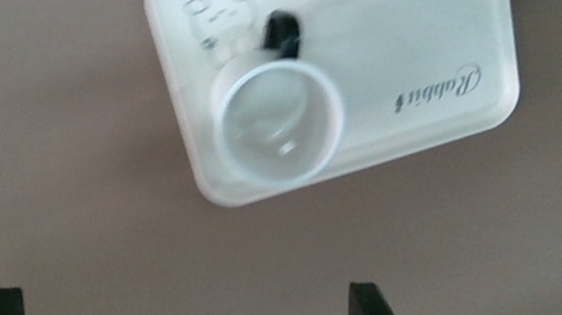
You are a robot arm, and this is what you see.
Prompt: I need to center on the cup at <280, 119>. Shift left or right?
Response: right

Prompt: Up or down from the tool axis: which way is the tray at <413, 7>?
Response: up

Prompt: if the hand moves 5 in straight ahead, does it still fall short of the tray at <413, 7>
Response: yes

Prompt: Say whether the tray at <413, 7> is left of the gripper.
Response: no

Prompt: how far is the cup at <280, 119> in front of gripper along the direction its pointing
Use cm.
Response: about 32.5 cm

